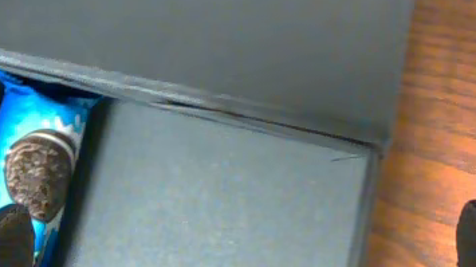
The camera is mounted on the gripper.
Input: To put the blue packet at 38,130 dead centre, is aiming the camera a bit more to the left the correct fix?
Output: yes
Input: If the camera wanted to lean toward the blue packet at 38,130, which way would it lean, right or left?
Output: left
